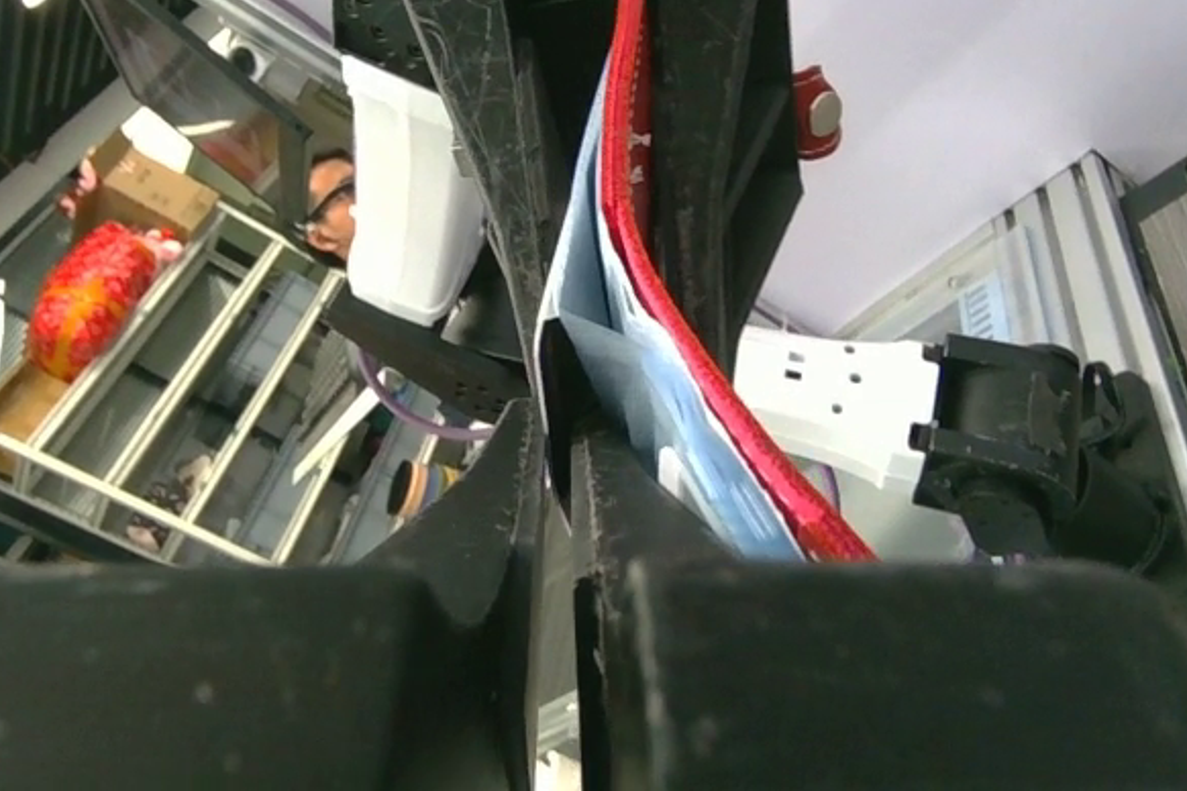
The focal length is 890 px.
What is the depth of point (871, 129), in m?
0.68
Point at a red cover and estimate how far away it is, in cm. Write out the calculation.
Location: (100, 276)
Endpoints: (40, 365), (133, 231)
Apparent size = √((133 - 40)² + (365 - 231)²) = 163 px
Physical size ≈ 66.2 cm
Distance = focal length × physical size / apparent size = 890 × 66.2 / 163 = 361.5 cm
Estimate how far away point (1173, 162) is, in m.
0.64
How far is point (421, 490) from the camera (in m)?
3.58
